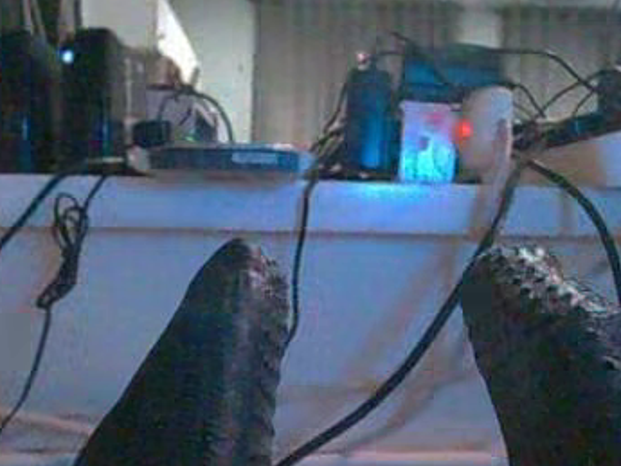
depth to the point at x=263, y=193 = 50 centimetres.
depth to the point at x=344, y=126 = 59 centimetres.
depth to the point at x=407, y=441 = 54 centimetres.
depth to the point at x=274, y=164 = 46 centimetres.
